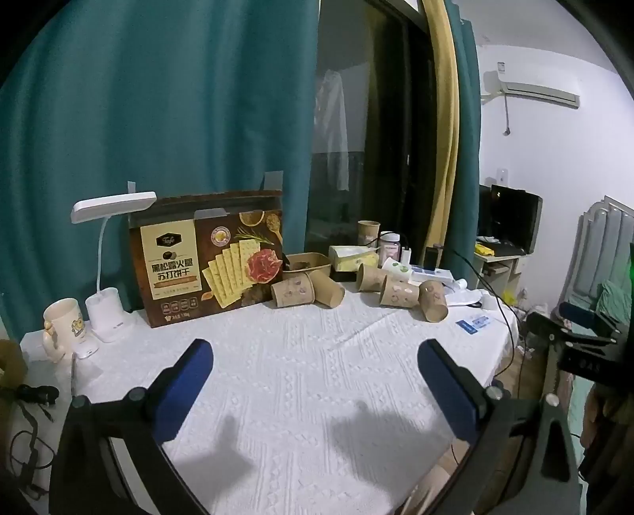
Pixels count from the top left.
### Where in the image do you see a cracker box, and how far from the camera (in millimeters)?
[212, 257], 471 mm

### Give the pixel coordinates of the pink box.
not found

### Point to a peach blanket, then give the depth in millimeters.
not found

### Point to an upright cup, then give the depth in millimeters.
[369, 233], 778 mm

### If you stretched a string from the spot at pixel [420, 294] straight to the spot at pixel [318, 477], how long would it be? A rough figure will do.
about 452 mm

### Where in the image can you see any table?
[301, 395]

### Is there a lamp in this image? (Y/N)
Y

